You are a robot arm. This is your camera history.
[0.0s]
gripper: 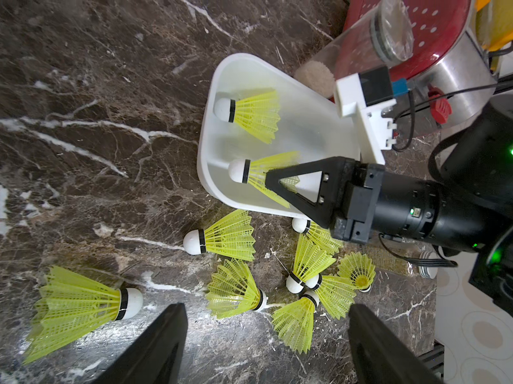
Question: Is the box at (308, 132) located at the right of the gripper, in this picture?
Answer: yes

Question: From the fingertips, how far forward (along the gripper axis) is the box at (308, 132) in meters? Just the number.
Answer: 0.310

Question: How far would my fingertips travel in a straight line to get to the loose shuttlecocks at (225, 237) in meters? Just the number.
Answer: 0.156

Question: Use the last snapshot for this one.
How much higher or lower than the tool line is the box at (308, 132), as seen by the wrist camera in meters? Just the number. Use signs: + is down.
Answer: -0.006

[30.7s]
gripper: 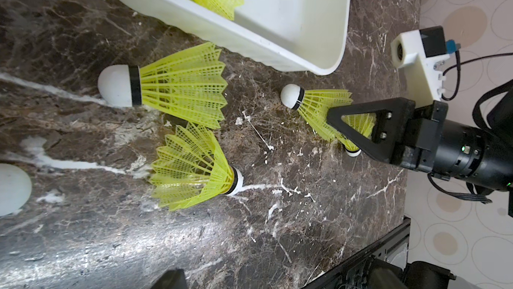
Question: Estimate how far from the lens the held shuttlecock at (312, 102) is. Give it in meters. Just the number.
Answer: 0.287

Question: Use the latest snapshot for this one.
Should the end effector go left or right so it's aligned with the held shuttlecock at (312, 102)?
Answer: right

